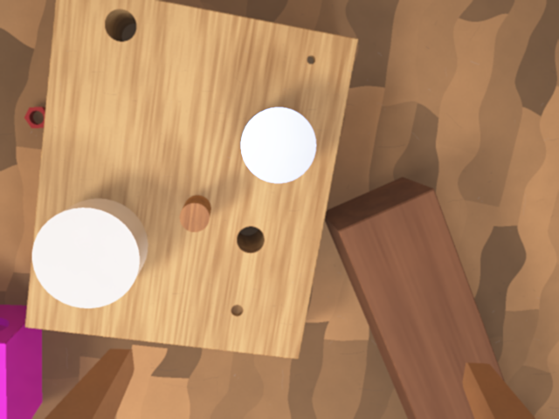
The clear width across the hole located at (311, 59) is 0.2 inches.
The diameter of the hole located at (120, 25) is 0.7 inches.
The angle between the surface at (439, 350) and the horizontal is 0°.
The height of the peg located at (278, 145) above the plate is 1.1 inches.
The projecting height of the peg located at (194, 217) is 1.1 inches.
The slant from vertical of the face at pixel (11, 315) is 0°.
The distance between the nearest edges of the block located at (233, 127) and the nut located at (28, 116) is 0.4 inches.
